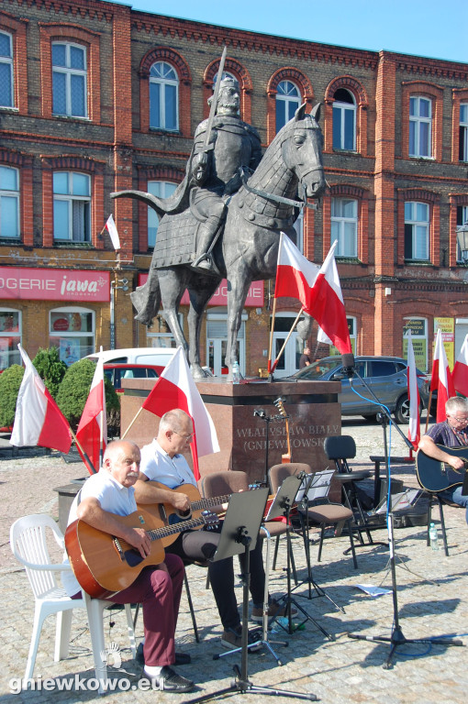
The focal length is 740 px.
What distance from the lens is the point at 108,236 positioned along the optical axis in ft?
79.9

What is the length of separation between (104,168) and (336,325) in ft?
59.1

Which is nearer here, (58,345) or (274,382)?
(274,382)

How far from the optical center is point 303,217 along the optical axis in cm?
2697

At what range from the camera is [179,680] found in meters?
4.14

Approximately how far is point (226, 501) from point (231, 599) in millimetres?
731

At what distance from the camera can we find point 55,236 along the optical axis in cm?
2392

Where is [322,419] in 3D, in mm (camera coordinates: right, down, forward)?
(1002, 763, 8359)

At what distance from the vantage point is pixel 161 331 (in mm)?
25016

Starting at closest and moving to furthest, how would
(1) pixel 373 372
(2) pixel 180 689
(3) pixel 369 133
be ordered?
(2) pixel 180 689, (1) pixel 373 372, (3) pixel 369 133

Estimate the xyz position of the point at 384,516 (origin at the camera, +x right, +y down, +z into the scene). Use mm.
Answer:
(1591, 1736, 7785)

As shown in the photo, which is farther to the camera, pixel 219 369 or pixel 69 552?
pixel 219 369

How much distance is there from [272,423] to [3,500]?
3.98m

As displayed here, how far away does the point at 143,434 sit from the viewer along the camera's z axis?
1005 centimetres

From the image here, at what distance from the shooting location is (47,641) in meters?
4.89

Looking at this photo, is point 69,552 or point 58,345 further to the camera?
point 58,345

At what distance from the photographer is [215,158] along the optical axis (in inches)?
379

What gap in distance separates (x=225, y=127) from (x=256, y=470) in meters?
4.42

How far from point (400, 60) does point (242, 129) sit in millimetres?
21062

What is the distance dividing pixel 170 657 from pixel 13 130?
70.8 ft

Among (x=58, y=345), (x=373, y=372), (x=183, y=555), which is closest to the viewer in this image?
(x=183, y=555)

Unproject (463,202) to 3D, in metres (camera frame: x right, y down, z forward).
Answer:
(9.15, -5.97, 29.41)

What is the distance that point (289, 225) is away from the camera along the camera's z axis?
8.80 metres
